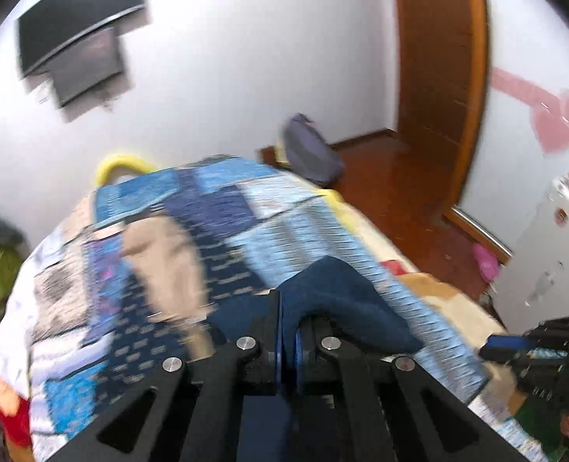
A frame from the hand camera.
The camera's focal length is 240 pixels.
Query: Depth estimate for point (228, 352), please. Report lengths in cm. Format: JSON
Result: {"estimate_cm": 6.9}
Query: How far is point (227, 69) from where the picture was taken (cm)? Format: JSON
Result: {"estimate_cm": 109.4}
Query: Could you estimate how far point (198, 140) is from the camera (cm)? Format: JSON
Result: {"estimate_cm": 127.3}
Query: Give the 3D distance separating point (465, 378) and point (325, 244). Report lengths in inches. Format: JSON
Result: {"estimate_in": 11.7}
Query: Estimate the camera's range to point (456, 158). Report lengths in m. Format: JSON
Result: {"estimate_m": 1.415}
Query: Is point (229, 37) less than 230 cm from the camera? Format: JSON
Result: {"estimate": true}
